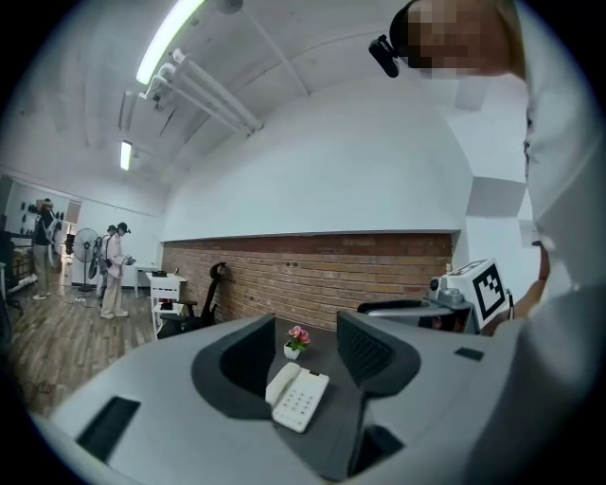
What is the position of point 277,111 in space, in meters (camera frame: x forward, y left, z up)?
(1.356, 0.314, 1.603)

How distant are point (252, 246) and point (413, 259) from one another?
1.31 metres

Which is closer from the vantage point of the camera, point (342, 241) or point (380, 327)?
point (380, 327)

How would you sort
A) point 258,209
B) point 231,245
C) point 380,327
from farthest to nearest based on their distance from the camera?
point 231,245
point 258,209
point 380,327

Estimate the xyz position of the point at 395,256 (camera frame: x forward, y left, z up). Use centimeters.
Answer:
(78.8, -56.3, -8.2)

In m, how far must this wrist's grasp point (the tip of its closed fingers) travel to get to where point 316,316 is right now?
0.97

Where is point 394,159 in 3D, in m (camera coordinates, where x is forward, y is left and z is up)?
(0.726, -0.563, 0.519)

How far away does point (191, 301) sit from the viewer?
1.37m

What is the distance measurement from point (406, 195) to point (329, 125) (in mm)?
848

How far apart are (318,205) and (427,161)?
0.75 meters

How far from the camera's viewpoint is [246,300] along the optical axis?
1277mm

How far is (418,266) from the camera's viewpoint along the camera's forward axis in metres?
0.72

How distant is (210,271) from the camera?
118.4cm

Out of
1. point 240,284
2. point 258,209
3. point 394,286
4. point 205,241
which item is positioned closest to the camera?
point 394,286

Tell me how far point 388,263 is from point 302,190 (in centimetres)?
76.4

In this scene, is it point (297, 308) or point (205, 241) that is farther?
point (205, 241)

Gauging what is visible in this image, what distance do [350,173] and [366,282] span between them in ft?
2.33

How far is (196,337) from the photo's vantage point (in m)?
0.06

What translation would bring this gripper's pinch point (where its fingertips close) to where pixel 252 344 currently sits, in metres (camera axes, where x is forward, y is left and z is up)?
(-0.032, 0.041, -0.013)

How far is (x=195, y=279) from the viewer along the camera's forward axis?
1826mm

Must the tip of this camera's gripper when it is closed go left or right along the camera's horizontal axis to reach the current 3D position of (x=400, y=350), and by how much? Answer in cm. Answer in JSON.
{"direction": "right", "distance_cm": 3.8}

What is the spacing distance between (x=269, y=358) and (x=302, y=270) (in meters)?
0.97

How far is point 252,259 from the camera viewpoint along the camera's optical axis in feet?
4.32

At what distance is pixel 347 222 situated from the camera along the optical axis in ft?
2.71

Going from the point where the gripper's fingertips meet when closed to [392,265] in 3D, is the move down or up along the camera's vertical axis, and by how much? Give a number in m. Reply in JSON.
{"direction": "down", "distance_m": 0.087}

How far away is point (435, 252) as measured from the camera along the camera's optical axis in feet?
2.22
